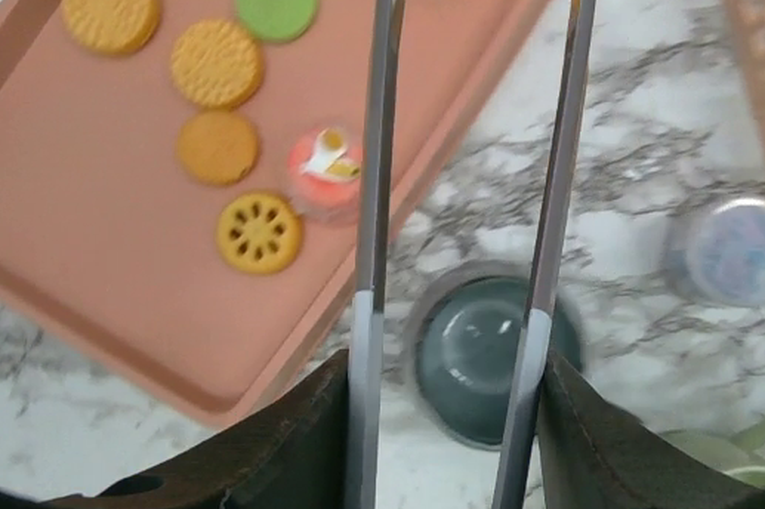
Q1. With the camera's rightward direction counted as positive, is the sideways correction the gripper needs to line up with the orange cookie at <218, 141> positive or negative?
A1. negative

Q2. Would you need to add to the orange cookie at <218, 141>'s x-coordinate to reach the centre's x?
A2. yes

